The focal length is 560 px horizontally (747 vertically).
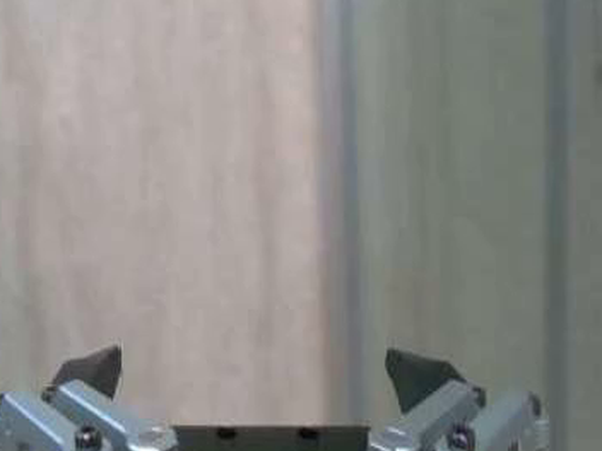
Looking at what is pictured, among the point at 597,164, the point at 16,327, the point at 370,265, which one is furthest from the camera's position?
the point at 370,265

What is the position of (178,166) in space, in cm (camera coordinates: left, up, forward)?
(15.8, 5.7, 70.0)

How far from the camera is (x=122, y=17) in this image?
2.149ft

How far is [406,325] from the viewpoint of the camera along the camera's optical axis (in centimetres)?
69.4

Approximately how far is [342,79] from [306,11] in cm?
8.2

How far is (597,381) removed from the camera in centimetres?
45.0

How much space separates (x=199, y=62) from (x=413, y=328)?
356mm

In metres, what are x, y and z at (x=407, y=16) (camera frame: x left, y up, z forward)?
(-0.116, 0.176, 0.636)

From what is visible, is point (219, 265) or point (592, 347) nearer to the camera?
point (592, 347)

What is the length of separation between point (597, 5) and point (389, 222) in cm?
33.0

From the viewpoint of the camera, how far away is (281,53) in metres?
0.727

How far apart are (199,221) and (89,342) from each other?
0.596 ft

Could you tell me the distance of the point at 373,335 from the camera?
0.771 metres

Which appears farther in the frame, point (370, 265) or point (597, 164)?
point (370, 265)

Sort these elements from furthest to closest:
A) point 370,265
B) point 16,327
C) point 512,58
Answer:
point 370,265 > point 16,327 > point 512,58

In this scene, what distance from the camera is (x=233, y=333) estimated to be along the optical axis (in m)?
0.752

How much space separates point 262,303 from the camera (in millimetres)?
760

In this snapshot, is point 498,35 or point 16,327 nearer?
point 498,35

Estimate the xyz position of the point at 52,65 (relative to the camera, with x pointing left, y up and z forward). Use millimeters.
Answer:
(301, 145, 635)

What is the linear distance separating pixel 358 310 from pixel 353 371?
6.7cm

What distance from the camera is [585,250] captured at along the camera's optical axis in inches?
17.74

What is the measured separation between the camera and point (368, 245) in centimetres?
75.5

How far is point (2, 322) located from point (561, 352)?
1.956 ft
